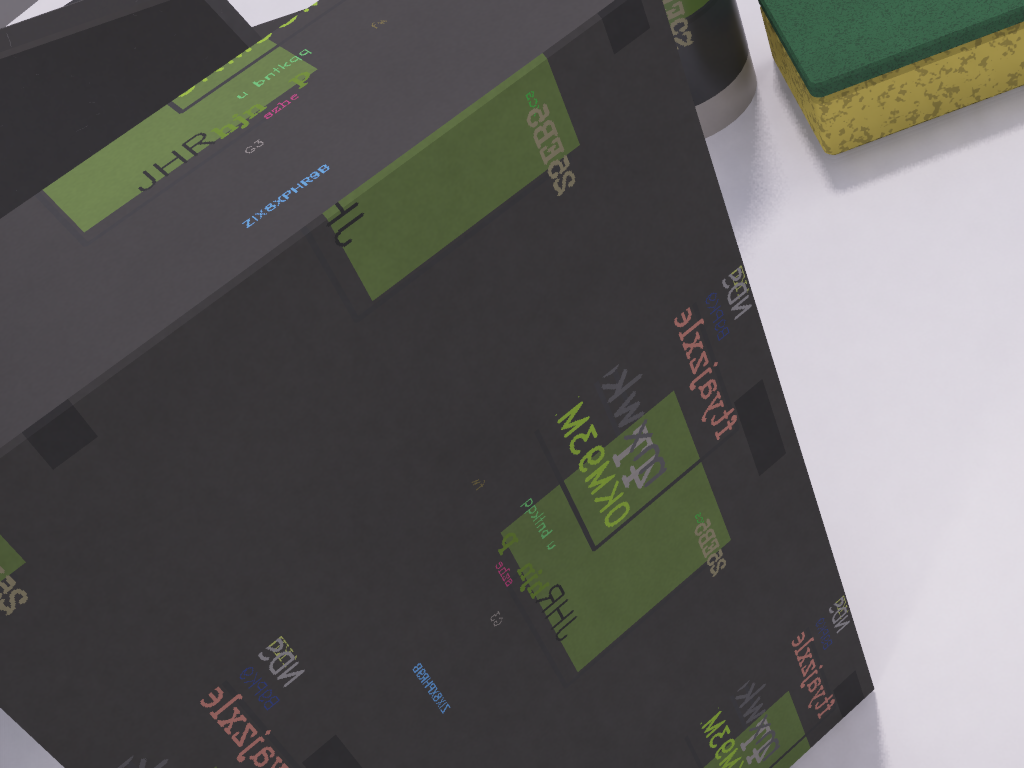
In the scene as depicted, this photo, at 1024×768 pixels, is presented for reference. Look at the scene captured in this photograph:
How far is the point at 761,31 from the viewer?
579 millimetres

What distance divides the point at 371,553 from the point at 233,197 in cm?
6.4

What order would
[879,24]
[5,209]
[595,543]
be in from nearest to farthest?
[595,543], [5,209], [879,24]

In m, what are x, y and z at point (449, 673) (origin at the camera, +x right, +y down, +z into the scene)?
(-0.012, 0.054, 0.273)

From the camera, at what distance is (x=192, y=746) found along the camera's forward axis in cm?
24.5

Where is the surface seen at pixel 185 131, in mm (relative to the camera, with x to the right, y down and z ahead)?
(-54, -42, 244)

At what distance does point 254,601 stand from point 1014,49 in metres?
0.360

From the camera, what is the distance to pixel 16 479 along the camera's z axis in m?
0.204

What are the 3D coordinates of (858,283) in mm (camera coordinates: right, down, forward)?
(110, -32, 467)

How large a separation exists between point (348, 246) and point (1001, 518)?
23.7 cm

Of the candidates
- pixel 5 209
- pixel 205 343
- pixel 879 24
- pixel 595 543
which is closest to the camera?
pixel 205 343

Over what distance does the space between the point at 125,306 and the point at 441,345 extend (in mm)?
50

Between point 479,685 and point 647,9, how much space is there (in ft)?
0.422

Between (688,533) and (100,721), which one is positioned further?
(688,533)

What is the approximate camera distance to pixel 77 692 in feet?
0.742

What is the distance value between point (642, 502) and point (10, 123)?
19.5 cm

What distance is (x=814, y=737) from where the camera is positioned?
361 millimetres

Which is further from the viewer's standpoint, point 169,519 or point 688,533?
point 688,533

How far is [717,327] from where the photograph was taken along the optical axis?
0.897 ft

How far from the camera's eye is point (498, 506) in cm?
26.1

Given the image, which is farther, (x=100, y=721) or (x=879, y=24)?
(x=879, y=24)

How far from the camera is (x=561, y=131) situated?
23.2 cm

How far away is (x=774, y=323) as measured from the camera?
0.467 metres
